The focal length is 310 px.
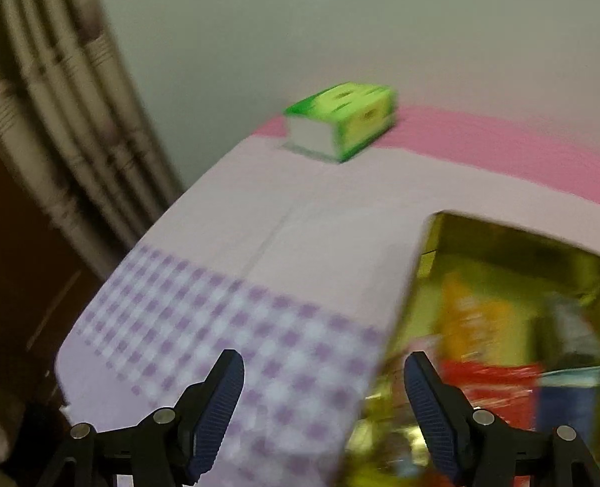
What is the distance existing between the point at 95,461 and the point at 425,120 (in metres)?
0.504

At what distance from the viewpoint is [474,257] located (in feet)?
0.752

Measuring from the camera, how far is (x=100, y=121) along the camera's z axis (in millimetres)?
685

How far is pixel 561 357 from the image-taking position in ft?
0.428

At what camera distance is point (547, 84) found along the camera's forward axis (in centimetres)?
29.0

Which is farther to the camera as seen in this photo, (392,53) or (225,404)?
(392,53)

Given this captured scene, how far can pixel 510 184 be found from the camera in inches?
11.50

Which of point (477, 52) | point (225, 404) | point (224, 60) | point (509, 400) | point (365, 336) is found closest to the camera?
point (225, 404)

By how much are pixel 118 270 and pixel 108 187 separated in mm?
590

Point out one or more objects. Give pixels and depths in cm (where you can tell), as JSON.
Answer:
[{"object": "green tissue box", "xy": [344, 119], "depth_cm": 33.8}, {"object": "curtain", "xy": [57, 102]}]

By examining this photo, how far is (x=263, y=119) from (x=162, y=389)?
571 millimetres

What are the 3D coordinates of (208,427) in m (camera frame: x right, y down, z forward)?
(-0.027, 0.051, 0.073)

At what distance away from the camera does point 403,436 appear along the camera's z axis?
0.450 ft

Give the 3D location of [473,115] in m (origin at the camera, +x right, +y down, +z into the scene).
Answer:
(0.267, -0.212, 0.400)

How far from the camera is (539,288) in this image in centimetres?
19.9

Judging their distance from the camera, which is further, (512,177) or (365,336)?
(512,177)

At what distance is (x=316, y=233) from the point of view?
293 millimetres

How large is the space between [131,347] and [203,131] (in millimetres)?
643
